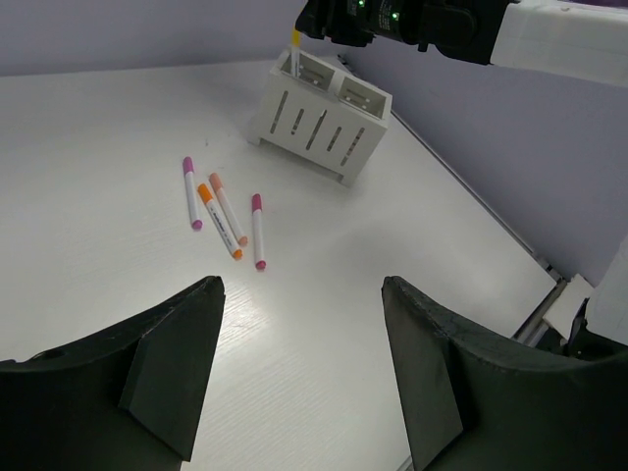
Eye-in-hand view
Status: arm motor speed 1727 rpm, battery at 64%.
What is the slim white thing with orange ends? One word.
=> Marker
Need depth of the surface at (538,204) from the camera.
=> The depth is 75.9 cm.
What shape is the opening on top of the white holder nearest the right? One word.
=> Rectangular
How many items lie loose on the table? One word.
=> Four
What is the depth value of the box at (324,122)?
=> The depth is 57.2 cm.
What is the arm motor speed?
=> The arm motor speed is 1727 rpm.
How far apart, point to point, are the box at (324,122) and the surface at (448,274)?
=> Around 30.9 cm, point to point.
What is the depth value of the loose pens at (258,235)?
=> 51.4 cm from the camera.
